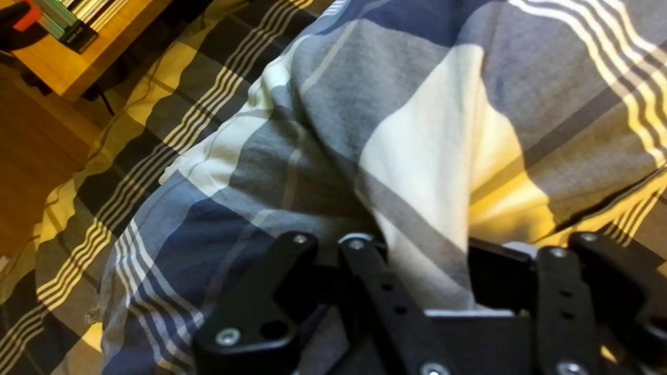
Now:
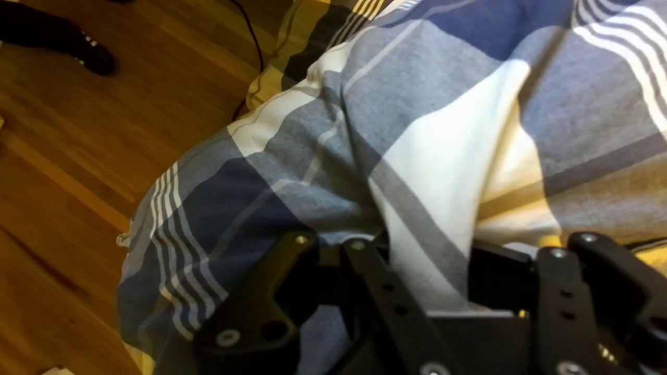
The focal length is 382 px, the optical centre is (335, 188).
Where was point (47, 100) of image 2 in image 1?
out of view
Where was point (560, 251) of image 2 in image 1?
moved
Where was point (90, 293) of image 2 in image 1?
out of view
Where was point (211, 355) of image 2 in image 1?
on the gripper
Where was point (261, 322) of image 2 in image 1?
on the gripper
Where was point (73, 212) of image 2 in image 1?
out of view
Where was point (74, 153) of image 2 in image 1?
out of view
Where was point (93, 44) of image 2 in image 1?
out of view
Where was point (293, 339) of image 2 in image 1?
on the gripper
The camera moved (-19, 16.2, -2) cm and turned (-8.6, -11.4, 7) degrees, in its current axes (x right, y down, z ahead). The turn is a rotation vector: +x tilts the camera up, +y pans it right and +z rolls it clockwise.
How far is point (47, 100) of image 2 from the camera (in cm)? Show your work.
Same point in image 1: out of view, so can't triangulate
Depth by eye ≈ 152.8 cm
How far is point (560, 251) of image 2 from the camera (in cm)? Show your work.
Same point in image 1: it moved, so can't triangulate
Depth by eye ≈ 11.6 cm
